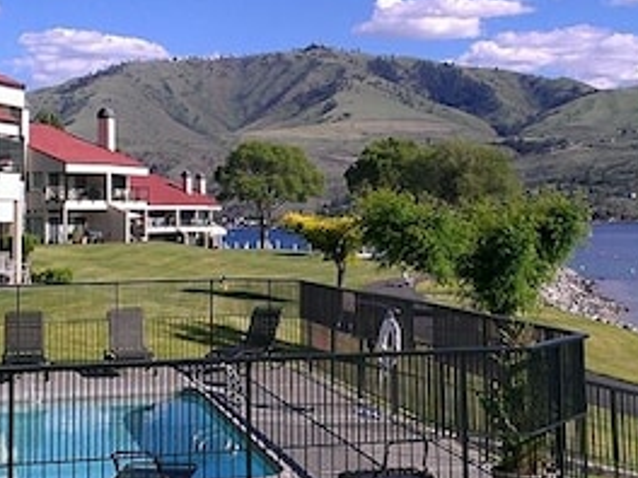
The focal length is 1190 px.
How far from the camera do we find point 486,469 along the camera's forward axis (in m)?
12.5

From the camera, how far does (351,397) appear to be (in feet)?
56.5

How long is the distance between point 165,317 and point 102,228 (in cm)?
4690

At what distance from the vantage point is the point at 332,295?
21844 mm

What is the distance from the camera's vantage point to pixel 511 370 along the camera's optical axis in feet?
36.5

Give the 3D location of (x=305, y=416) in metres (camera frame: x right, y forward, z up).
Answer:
(-0.17, 15.99, -2.34)

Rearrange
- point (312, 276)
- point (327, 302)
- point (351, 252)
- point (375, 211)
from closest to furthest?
point (327, 302)
point (375, 211)
point (351, 252)
point (312, 276)

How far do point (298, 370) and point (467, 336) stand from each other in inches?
212

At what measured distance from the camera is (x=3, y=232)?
158ft

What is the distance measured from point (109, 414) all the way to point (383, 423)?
390 cm

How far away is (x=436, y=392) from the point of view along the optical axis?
13601 mm

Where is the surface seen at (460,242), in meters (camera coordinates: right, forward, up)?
(3.82, 32.31, -0.09)

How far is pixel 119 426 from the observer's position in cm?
1647

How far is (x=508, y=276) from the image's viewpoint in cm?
2872

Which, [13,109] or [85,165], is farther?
[85,165]

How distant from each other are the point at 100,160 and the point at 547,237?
153 ft

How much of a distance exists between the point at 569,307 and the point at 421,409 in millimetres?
51396

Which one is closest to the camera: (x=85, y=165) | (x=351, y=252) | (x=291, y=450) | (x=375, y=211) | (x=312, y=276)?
(x=291, y=450)

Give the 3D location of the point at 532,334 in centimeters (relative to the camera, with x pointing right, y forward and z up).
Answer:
(238, 1337, -106)

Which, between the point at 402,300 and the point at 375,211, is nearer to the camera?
the point at 402,300

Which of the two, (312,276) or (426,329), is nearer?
(426,329)

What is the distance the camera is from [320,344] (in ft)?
75.0

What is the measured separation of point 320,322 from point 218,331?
618 cm
